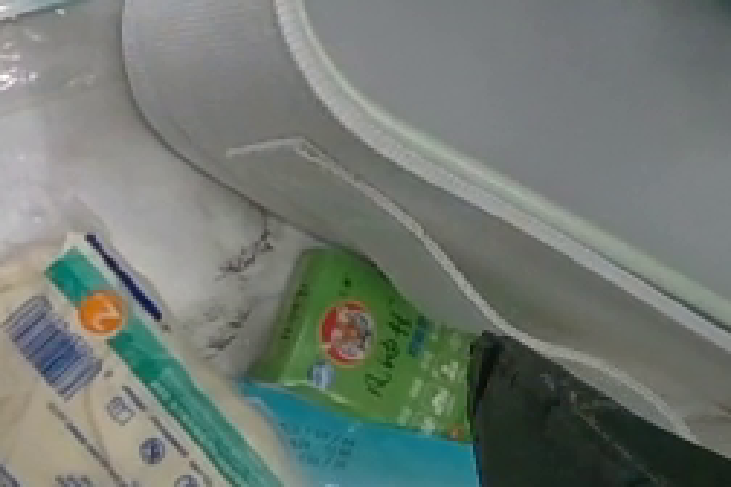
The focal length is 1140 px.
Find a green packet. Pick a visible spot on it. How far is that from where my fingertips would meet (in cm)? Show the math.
Where the fingertips would meet: at (161, 366), depth ≈ 14.9 cm
Green packet: at (355, 352), depth ≈ 26.8 cm
Ahead = object depth - fingertip depth = 26.8 - 14.9 = 11.9 cm
Right of the fingertips ≈ 4.0 cm
Down from the fingertips ≈ 1.2 cm
Straight-line distance = √(ahead² + right² + down²) = √(11.9² + 4.0² + 1.2²) = 12.6 cm
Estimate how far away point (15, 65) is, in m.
0.256
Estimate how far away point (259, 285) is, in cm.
27.9
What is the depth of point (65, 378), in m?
0.247
